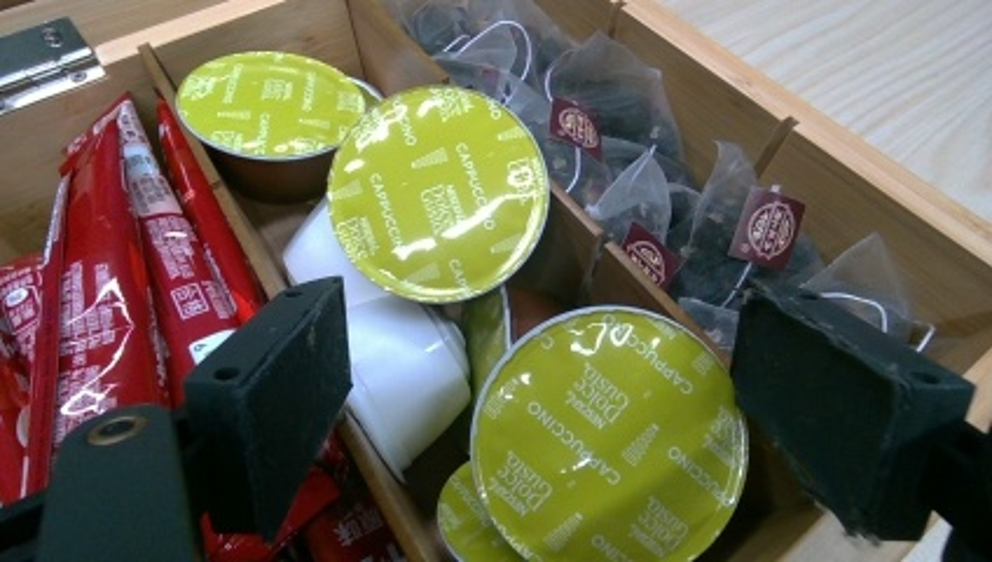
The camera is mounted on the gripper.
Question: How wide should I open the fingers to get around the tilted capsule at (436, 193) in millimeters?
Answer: 53

